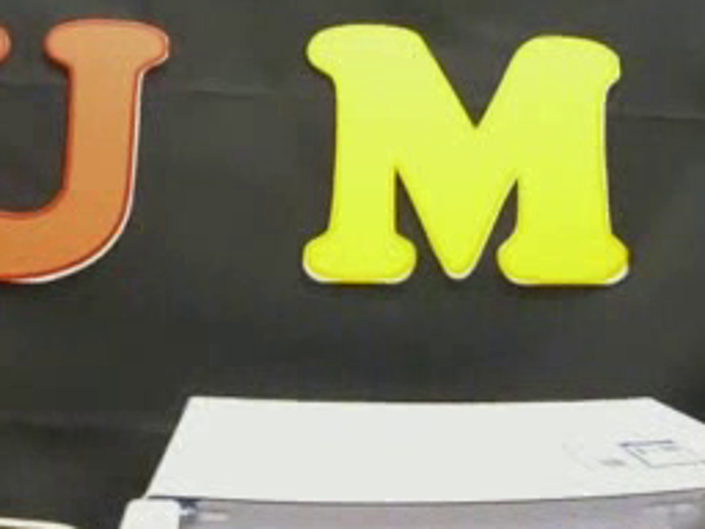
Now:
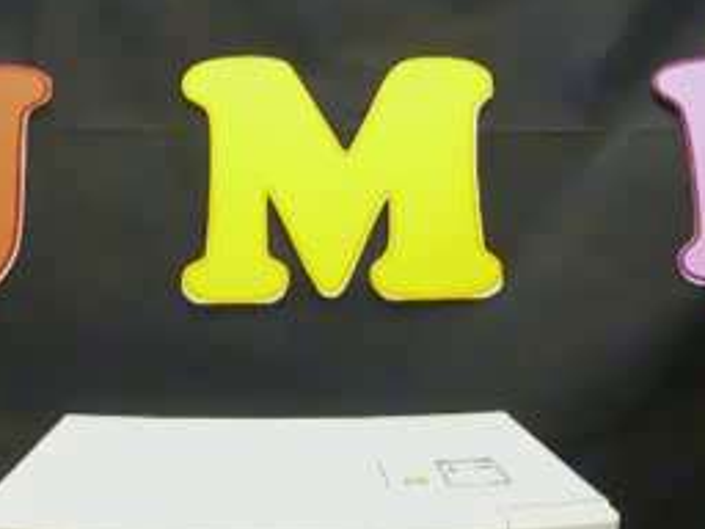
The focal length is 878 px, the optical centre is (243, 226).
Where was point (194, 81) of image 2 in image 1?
[319, 48]
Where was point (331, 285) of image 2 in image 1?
[458, 266]
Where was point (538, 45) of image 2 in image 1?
[661, 31]
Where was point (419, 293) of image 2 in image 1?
[546, 277]
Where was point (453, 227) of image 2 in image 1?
[579, 210]
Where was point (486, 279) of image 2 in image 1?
[611, 265]
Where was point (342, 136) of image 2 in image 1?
[472, 112]
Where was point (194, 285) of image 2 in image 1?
[316, 261]
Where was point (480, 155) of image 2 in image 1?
[607, 138]
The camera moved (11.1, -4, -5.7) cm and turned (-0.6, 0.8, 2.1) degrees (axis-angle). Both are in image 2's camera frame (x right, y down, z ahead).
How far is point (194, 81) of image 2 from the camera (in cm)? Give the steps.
Match in image 1: (319, 48)
Lens distortion: too large to triangulate
Estimated depth ≈ 92.7 cm
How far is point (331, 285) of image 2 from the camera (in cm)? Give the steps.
Match in image 1: (458, 266)
Lens distortion: too large to triangulate
Estimated depth ≈ 91.1 cm
